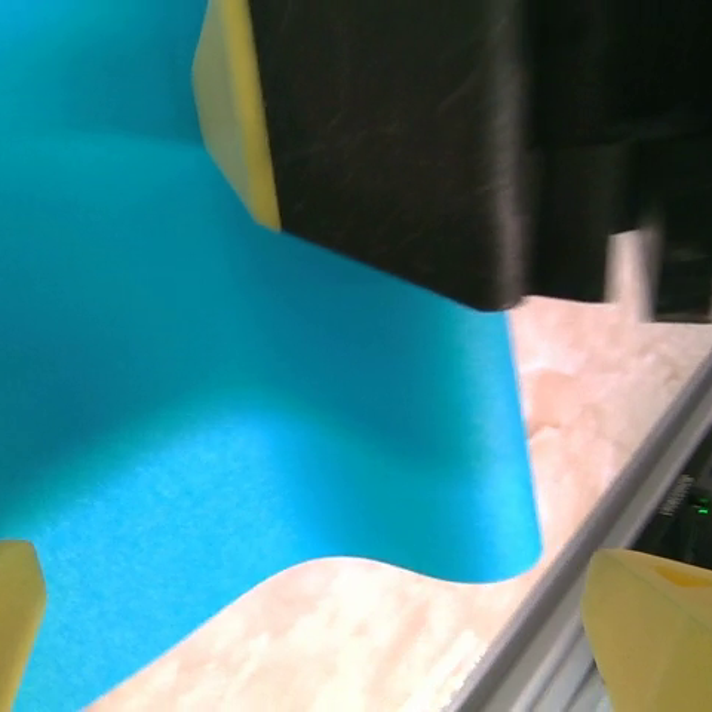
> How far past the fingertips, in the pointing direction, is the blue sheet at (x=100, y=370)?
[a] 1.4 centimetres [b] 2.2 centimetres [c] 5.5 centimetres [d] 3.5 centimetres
d
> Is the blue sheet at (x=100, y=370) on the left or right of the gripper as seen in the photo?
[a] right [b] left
b
